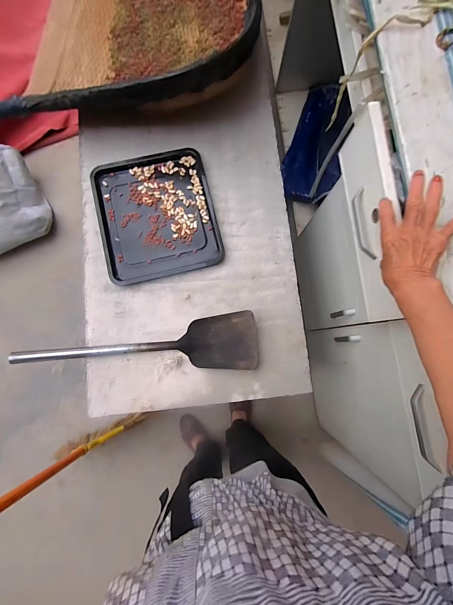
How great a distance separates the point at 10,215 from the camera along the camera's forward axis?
1.159m

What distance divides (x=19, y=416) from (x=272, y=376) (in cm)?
117.0

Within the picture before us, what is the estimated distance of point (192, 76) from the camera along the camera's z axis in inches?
21.88

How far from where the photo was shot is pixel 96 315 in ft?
2.086

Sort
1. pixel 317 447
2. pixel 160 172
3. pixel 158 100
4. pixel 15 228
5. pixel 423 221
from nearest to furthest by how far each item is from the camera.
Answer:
pixel 423 221 < pixel 158 100 < pixel 160 172 < pixel 317 447 < pixel 15 228

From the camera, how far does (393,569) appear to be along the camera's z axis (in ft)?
0.692

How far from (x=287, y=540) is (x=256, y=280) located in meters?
0.486

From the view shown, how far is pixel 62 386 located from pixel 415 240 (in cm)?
134.7

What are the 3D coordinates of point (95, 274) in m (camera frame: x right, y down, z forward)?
(-0.294, -0.064, 0.645)

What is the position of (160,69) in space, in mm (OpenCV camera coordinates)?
(-164, -582, 719)

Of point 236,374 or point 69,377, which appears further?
point 69,377

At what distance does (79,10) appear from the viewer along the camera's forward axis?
0.729 m

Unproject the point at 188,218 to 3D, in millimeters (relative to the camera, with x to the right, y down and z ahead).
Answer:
(-89, -196, 674)

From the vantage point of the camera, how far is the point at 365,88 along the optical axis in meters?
0.572

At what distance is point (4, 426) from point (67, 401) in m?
0.265

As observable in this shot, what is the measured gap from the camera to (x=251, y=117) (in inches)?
28.26

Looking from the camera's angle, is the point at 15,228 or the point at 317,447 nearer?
the point at 317,447

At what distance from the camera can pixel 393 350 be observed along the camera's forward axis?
0.558m

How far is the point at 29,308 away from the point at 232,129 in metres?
1.302

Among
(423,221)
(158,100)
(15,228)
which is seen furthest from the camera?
(15,228)

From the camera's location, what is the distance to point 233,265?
26.32 inches

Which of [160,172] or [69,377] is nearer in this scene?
[160,172]

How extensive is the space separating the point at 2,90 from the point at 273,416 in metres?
1.802
